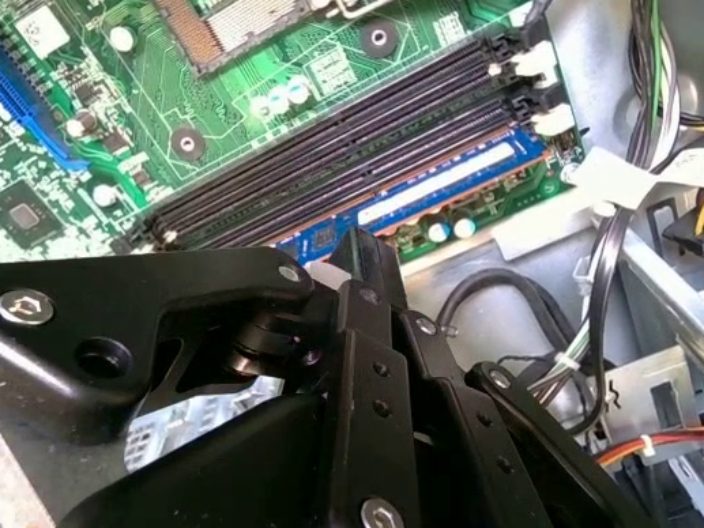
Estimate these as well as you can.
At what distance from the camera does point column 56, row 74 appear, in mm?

178

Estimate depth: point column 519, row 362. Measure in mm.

253

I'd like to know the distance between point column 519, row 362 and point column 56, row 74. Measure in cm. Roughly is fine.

22

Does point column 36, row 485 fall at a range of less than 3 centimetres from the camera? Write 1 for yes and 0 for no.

0

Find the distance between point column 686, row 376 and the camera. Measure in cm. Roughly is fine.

20

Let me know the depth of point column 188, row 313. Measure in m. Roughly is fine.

0.09

